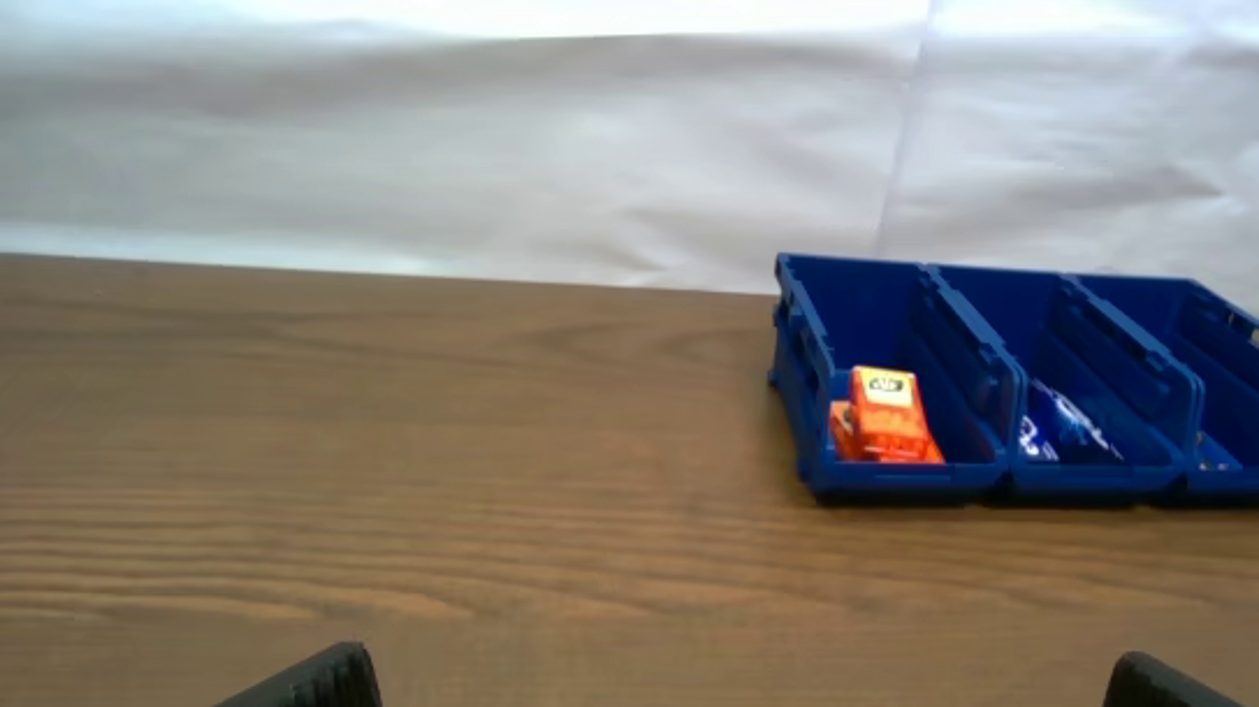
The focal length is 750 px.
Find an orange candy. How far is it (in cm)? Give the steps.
Position in the image: (889, 418)
Edges: (828, 414), (923, 414)
Size in pixels = 923 - 828 = 95 px
Real size ≈ 5.0 cm
Distance from the camera = focal length · real size / size in pixels = 750 · 5.0 / 95 = 39.5 cm
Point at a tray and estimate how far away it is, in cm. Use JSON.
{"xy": [798, 397], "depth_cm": 42.6}
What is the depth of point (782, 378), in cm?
47.2
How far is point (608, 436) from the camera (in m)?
0.433
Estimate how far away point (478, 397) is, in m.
0.455
